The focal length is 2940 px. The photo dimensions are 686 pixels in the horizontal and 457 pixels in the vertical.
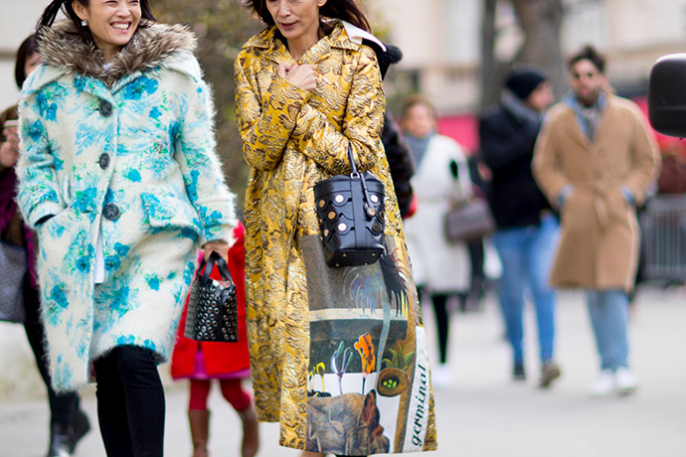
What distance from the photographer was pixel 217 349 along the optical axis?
12.7m

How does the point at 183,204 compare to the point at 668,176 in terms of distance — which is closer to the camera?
the point at 183,204

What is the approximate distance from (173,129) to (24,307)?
7.88ft

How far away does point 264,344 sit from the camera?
31.9 ft

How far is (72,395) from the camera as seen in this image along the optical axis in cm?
1314

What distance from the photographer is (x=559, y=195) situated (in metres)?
18.9

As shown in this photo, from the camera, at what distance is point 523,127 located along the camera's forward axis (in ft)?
67.3

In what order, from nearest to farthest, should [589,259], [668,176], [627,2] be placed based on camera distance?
[589,259], [668,176], [627,2]

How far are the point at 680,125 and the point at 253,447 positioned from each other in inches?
208

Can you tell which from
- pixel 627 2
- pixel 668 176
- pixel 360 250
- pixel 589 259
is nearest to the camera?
pixel 360 250

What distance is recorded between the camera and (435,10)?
77.8 m

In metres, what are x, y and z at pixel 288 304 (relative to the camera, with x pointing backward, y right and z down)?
(-9.36, -0.17, 0.24)

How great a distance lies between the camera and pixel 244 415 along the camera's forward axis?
13.2 meters

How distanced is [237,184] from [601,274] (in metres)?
4.13

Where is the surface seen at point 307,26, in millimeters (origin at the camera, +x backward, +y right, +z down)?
(-9765, -117, -672)

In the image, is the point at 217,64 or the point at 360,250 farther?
the point at 217,64

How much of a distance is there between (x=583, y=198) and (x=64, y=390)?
935cm

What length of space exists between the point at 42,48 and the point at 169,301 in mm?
980

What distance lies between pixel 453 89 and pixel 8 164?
64.4 metres

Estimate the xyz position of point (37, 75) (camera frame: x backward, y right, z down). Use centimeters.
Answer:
(-993, -103, -52)

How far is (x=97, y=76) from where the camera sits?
9.74 metres

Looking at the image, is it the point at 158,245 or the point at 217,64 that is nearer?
the point at 158,245

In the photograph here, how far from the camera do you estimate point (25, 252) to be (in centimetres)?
1231
